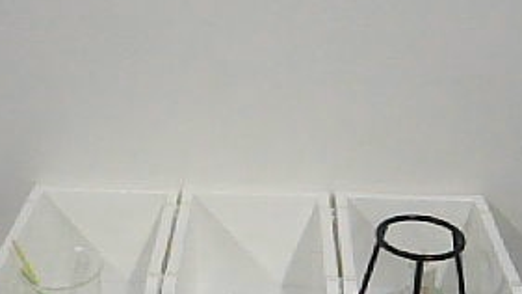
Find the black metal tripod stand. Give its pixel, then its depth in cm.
(443, 252), 95.2 cm
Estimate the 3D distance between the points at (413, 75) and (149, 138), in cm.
27.4
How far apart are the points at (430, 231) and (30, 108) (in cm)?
42.8
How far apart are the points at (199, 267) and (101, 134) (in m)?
0.176
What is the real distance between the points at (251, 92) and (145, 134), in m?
0.119
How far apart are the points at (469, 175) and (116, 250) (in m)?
0.379
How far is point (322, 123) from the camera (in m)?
0.923
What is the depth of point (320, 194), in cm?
95.0
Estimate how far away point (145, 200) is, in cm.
95.9
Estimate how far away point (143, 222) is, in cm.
96.3
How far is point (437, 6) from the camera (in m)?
0.871
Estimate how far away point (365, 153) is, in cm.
93.7
